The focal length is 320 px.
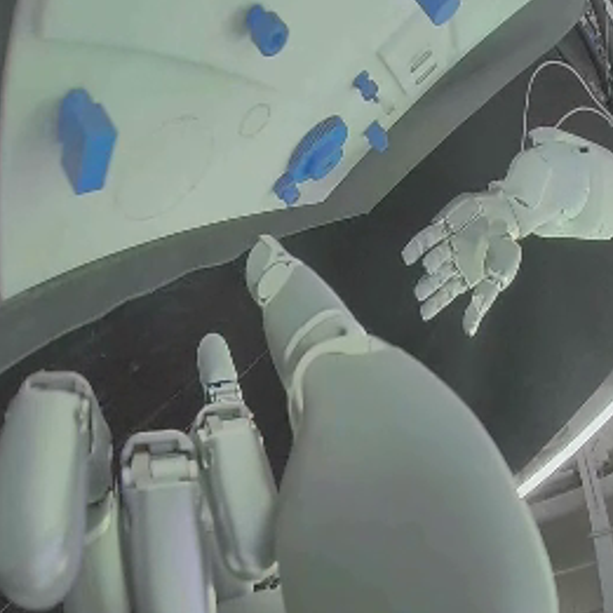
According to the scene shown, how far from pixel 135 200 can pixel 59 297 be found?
0.07m

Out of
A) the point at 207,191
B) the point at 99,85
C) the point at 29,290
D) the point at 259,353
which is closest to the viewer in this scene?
the point at 99,85

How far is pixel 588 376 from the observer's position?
39.77 inches

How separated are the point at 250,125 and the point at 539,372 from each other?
1.28 m

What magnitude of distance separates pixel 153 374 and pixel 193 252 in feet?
1.72

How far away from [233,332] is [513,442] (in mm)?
1132

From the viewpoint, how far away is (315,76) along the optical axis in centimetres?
19.6

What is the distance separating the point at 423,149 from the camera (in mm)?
646

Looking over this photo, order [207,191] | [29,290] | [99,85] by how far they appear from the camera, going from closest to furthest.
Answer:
[99,85] < [29,290] < [207,191]

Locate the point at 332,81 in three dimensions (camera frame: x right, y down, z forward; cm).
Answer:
(1.8, -13.2, 21.5)

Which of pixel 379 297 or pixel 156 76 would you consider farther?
pixel 379 297

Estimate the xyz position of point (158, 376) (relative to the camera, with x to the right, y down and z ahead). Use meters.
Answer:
(-0.363, 0.126, 0.720)

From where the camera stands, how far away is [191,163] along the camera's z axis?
0.595 ft

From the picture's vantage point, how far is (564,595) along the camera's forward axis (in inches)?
63.86

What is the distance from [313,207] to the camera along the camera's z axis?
18.37 inches

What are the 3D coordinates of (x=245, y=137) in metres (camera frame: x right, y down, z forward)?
(-0.039, -0.091, 0.202)

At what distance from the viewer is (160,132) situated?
0.469 feet

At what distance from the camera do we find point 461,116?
1.914ft

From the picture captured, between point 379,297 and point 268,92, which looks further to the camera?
point 379,297

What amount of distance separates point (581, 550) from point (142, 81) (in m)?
3.31

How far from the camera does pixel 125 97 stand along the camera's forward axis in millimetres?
111

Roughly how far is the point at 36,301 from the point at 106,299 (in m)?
0.07

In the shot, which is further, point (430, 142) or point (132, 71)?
point (430, 142)
